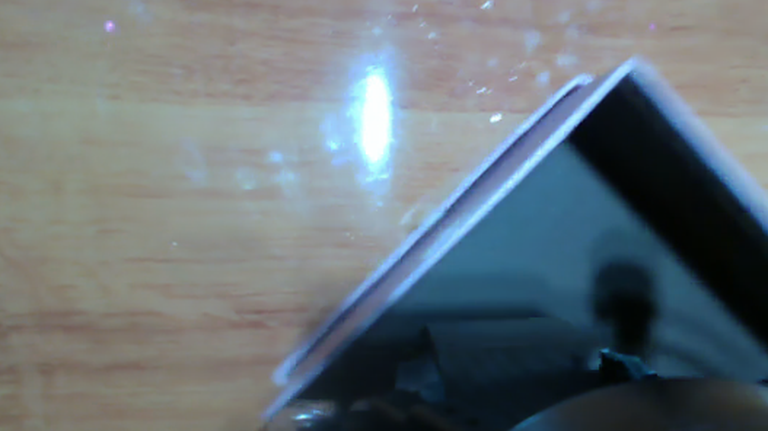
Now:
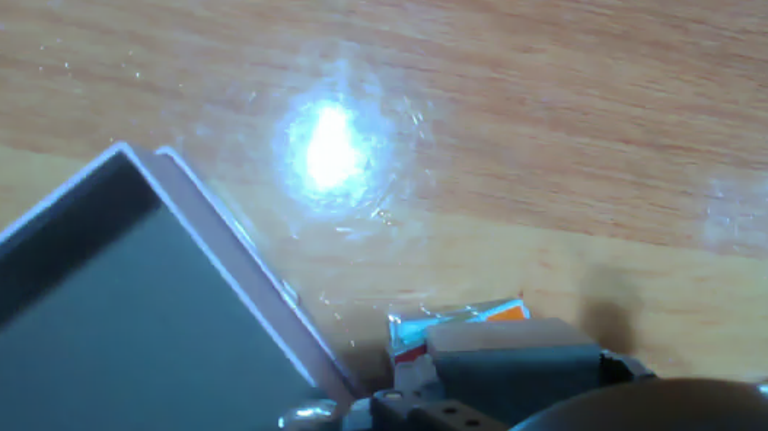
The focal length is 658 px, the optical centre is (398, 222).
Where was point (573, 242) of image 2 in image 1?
out of view
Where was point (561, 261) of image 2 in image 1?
out of view
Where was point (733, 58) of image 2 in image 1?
out of view
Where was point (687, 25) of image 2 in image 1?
out of view
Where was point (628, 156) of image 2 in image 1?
out of view
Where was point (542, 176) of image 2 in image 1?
out of view
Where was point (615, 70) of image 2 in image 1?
out of view
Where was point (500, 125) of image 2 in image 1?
out of view
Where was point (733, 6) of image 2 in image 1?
out of view
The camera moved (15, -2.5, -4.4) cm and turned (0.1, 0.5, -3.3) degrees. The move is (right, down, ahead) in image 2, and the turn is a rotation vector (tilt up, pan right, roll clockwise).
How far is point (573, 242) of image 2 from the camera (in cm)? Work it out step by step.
Match in image 1: out of view, so can't triangulate
Estimated depth ≈ 33.1 cm
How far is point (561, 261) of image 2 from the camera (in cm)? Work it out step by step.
Match in image 1: out of view, so can't triangulate
Estimated depth ≈ 33.1 cm
